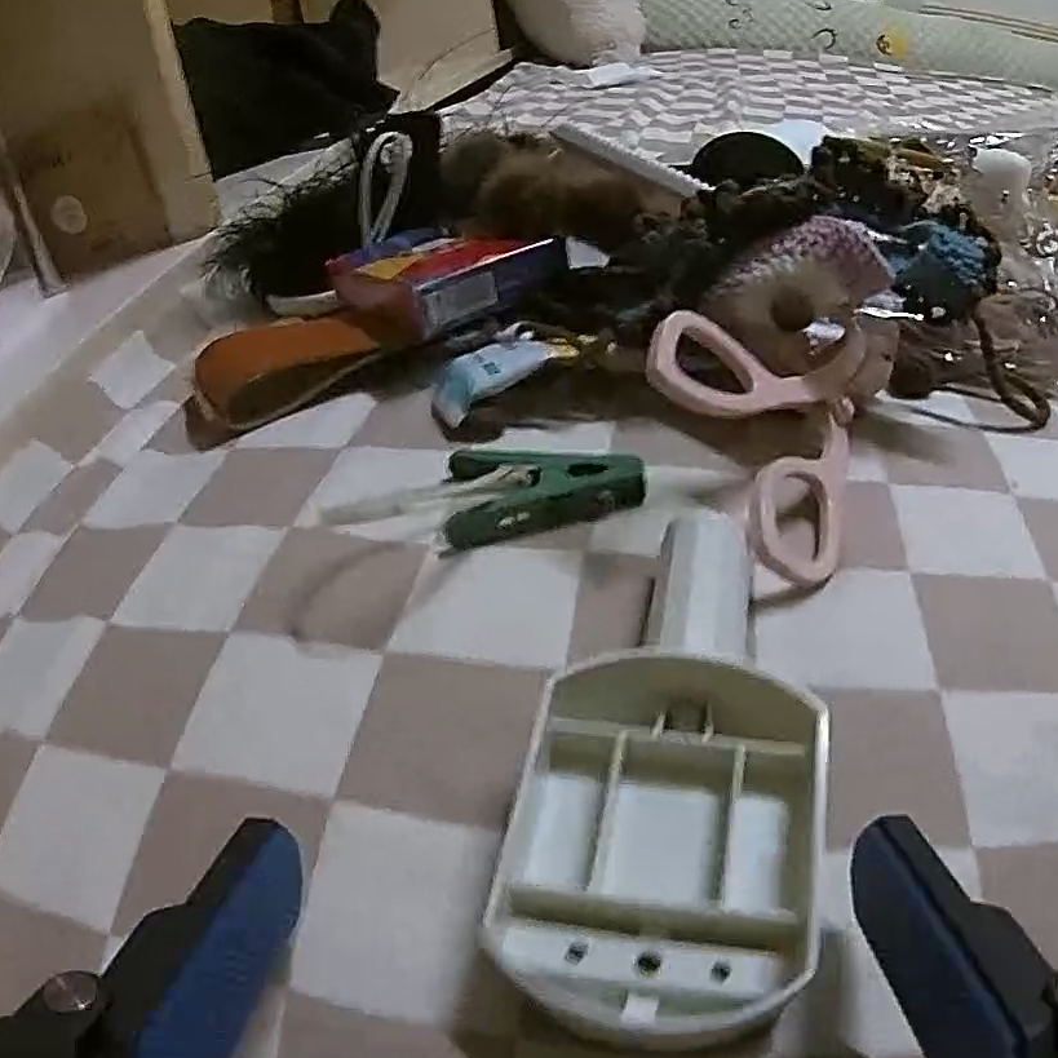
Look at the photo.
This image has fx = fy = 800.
**Question:** Does the width of the white divided container at (x=654, y=867) fall short of 10 cm?
A. No
B. Yes
**Answer:** B

**Question:** Does sliding the white divided container at (x=654, y=867) across to the green clip bring it closer to the camera or take it farther from the camera?
A. closer
B. farther
**Answer:** B

**Question:** In the camera image, is the white divided container at (x=654, y=867) up or down from the white tube?
A. up
B. down
**Answer:** B

**Question:** If we moved the white tube instead of the camera, which way sideways would it need to go to be horizontally centred in the photo?
A. left
B. right
**Answer:** A

**Question:** With respect to the picture, does the green clip head down or up to reach the white divided container at (x=654, y=867)?
A. up
B. down
**Answer:** B

